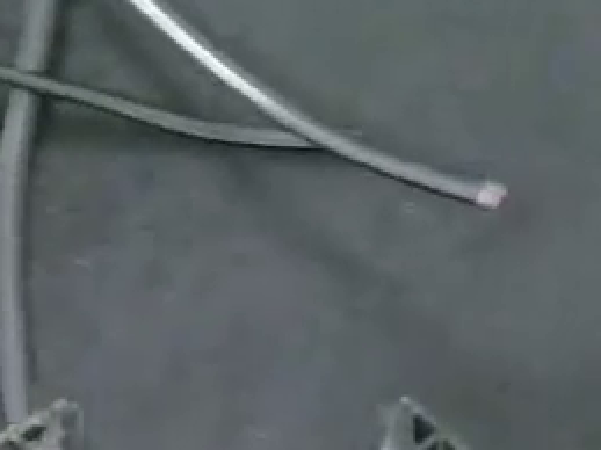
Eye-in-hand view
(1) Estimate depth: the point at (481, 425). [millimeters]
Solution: 215
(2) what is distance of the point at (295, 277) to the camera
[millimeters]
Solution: 213
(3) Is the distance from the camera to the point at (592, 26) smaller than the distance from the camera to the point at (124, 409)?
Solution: nope
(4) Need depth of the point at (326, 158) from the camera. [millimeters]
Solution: 219
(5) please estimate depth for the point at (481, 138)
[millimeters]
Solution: 225
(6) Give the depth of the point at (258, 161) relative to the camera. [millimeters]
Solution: 216
